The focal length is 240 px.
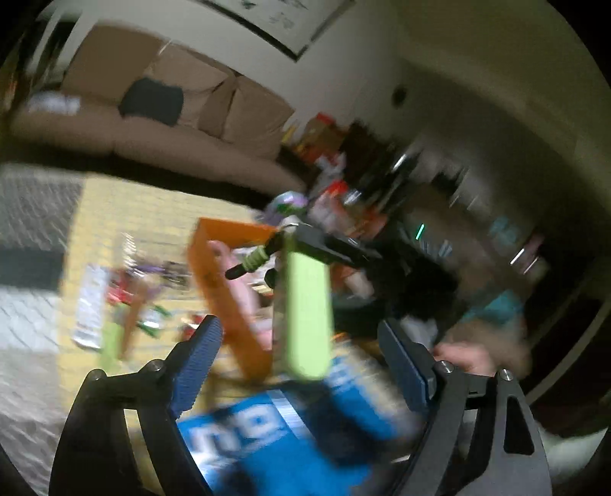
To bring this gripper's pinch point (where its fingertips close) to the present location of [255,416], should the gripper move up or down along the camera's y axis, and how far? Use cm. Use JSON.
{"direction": "down", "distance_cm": 15.6}

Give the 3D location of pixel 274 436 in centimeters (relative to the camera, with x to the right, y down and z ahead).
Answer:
(-3.0, 21.2, 21.2)

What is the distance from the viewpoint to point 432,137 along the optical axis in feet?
9.70

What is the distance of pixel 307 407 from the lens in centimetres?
27.1

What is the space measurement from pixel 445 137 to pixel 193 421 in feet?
13.39

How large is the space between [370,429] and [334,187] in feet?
2.56

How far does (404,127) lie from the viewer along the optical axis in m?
2.96

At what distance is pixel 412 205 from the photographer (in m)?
1.91

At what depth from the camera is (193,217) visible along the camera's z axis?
1.853 ft

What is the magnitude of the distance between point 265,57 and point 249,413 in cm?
211.8

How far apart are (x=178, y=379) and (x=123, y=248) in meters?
0.40

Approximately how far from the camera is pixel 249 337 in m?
0.30

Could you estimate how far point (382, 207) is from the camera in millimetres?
3186

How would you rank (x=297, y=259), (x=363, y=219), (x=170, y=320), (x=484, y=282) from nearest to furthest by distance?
(x=297, y=259) < (x=170, y=320) < (x=363, y=219) < (x=484, y=282)

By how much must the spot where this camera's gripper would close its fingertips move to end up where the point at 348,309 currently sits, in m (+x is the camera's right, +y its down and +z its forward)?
(0.046, 0.018, 0.085)

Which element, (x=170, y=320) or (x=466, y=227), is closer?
(x=170, y=320)

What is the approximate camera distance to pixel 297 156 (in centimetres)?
168.8

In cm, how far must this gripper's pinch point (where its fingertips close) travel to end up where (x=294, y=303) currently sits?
0.7

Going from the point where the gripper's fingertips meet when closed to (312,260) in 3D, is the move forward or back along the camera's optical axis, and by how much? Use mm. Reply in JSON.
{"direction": "forward", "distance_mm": 25}

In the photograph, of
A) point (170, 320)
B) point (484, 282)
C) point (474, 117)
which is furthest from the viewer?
point (474, 117)

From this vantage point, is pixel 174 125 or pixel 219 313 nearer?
pixel 219 313

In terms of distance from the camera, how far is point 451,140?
2.78 metres

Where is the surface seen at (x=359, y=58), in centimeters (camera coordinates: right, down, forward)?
(63.0, -206.0, 177.9)

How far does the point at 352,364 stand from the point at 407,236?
421mm

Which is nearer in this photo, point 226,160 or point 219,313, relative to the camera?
point 219,313

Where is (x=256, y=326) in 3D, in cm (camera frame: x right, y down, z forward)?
(-6.8, 11.2, 34.9)

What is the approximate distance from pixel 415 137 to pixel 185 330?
13.502 ft
